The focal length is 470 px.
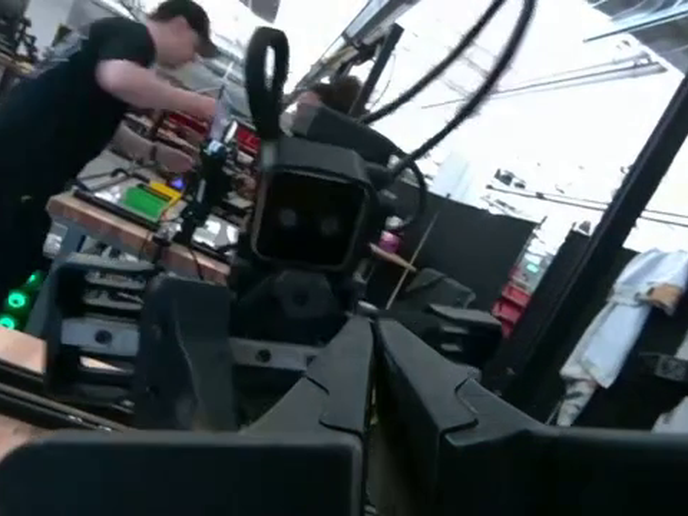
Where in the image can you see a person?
(86,129)

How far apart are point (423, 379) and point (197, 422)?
8.5 centimetres

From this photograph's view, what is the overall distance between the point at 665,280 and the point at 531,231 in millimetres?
1241

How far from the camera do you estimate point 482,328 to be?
0.206 m

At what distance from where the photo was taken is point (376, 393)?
0.304 ft

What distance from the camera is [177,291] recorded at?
0.164m

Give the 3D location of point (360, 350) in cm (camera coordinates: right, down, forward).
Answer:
(0.3, 1.7, 8.5)

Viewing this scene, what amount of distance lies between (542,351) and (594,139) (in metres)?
4.071

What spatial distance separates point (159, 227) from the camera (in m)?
1.665

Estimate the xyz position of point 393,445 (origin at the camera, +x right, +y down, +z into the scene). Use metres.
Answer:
(0.009, 0.034, 0.085)

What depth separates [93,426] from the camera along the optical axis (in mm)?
563

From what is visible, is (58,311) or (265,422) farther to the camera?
(58,311)

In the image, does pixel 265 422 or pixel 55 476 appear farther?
pixel 265 422

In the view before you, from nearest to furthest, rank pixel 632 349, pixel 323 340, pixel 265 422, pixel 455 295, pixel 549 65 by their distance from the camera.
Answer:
pixel 265 422
pixel 323 340
pixel 632 349
pixel 455 295
pixel 549 65

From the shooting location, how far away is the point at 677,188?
3332mm

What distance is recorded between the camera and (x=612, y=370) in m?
2.269

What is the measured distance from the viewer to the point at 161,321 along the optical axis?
6.43 inches

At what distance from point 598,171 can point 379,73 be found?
3291 mm
